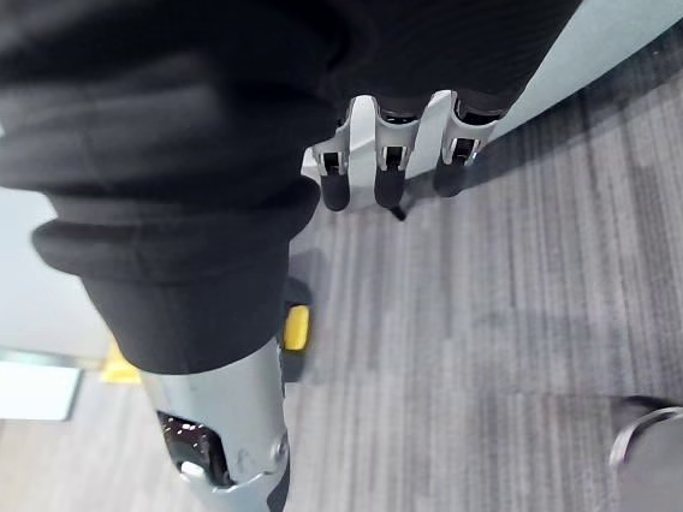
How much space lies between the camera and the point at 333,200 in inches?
6.43

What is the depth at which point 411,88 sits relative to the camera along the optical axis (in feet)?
0.219

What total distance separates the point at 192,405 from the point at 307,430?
0.987 meters

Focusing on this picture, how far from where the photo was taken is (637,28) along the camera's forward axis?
0.425 metres

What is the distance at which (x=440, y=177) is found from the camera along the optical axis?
0.179m

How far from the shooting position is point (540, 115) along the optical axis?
29.15 inches

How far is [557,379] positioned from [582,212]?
0.285 metres

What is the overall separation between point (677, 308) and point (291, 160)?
2.172 feet

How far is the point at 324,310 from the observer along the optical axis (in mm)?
1055

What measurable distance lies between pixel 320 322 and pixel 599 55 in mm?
832

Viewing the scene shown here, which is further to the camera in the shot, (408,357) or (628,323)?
(408,357)

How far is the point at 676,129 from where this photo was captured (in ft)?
1.880

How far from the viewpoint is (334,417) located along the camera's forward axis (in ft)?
2.898

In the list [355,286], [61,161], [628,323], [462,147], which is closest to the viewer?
[61,161]

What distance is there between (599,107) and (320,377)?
846 millimetres

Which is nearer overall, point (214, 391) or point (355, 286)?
point (214, 391)

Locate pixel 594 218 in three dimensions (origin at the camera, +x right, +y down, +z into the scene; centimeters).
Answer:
(42.1, -6.2, 61.6)

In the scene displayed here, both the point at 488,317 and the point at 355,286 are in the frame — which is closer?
the point at 488,317

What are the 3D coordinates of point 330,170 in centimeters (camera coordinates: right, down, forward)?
(-0.5, -3.4, 14.5)

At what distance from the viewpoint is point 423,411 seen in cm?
71.4

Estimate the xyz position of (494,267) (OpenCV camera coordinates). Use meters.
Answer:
(0.296, 0.023, 0.708)

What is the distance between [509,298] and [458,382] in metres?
0.184

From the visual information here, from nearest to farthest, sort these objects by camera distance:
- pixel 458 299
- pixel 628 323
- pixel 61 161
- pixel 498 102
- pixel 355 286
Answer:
pixel 61 161 → pixel 498 102 → pixel 628 323 → pixel 458 299 → pixel 355 286
